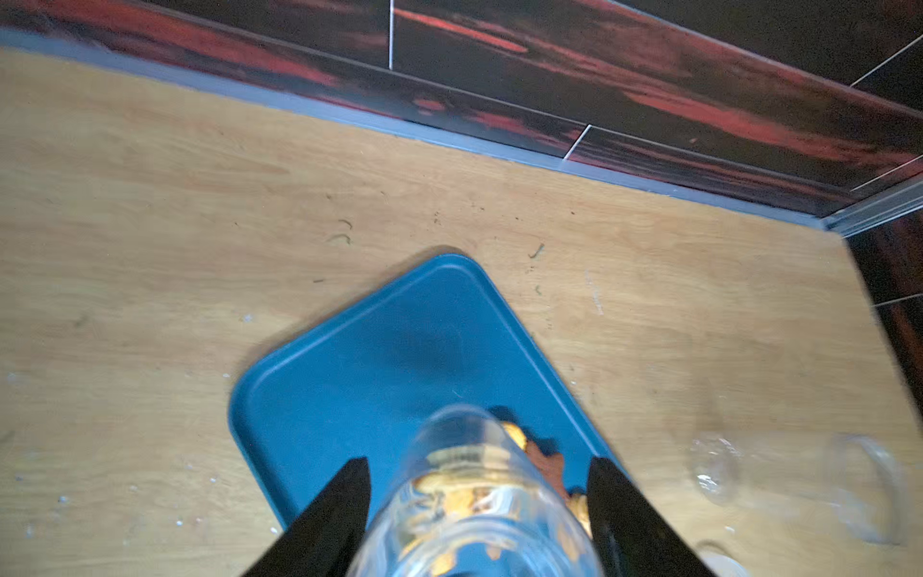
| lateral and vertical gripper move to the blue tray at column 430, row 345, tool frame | 3.6 centimeters to the left, then 7.8 centimeters down |
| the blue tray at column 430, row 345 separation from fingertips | 19.0 centimeters |
